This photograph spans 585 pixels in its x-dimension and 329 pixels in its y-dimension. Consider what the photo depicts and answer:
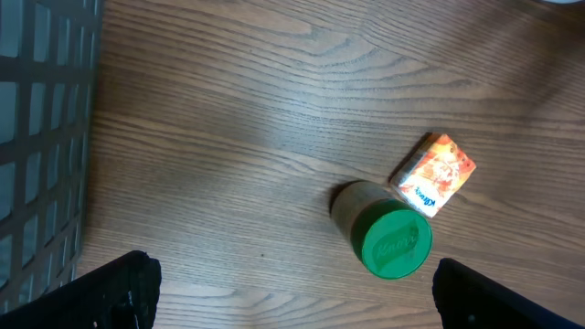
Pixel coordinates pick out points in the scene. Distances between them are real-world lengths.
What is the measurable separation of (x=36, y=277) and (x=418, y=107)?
344mm

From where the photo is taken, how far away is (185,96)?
0.889 feet

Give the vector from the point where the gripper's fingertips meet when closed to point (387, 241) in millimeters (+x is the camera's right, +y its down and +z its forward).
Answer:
(79, 30, 153)

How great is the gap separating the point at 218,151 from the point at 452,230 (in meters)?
0.293

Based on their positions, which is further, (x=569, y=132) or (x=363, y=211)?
(x=569, y=132)

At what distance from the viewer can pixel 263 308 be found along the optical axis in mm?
339

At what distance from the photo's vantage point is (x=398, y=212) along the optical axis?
9.54 inches

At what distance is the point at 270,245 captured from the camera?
321mm

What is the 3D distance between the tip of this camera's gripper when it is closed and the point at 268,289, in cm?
26.2

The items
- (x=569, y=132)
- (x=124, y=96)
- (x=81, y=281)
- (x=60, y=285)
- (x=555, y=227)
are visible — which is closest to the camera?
(x=81, y=281)

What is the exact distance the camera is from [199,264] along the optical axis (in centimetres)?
31.2

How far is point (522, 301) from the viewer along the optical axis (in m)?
0.066

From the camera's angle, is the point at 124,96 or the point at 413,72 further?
the point at 413,72

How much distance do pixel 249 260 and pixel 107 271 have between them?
0.256 meters

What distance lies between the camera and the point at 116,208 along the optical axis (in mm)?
283

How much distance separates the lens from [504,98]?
33.2 cm

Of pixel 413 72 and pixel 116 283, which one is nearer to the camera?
pixel 116 283

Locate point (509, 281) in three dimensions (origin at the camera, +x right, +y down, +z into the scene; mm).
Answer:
(294, 159, 400)

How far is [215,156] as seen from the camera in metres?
0.289

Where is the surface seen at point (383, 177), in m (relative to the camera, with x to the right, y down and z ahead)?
(0.098, 0.014, 0.327)

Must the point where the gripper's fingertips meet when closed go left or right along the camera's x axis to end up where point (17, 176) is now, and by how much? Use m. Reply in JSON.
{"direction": "left", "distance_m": 0.131}

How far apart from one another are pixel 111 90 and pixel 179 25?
0.083m

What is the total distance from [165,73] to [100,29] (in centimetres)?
5.8

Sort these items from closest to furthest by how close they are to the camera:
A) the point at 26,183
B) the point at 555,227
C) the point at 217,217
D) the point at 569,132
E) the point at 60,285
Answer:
the point at 26,183, the point at 60,285, the point at 217,217, the point at 569,132, the point at 555,227

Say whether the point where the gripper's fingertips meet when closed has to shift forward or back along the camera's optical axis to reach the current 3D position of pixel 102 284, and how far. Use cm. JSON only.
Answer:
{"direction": "back", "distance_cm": 2.2}

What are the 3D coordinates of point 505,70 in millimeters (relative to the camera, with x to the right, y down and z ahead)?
(234, -105, 325)

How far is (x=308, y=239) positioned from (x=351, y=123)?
0.134m
